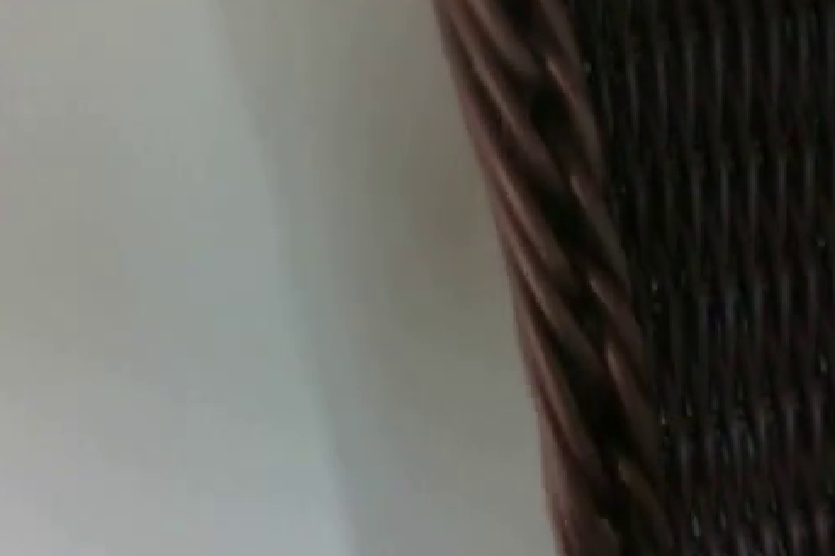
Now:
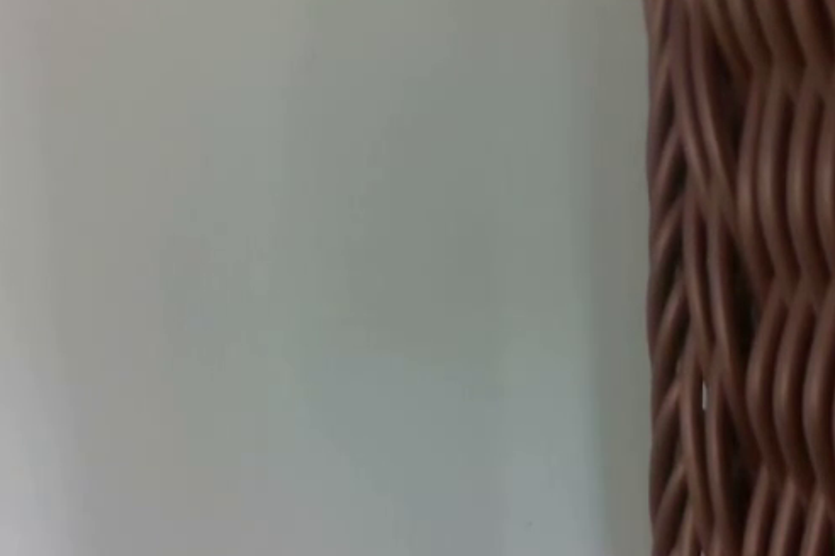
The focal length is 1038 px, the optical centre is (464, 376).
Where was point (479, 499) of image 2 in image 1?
out of view
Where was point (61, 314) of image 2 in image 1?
out of view
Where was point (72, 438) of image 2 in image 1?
out of view
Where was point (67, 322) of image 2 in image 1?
out of view
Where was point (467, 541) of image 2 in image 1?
out of view
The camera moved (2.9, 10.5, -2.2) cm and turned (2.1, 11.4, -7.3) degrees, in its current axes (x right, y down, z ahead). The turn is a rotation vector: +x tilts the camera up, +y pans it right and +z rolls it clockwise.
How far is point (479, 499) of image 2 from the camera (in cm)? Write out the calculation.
Match in image 1: out of view, so can't triangulate
Depth: about 26.9 cm
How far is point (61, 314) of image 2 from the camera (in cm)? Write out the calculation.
Match in image 1: out of view, so can't triangulate
Depth: about 22.3 cm
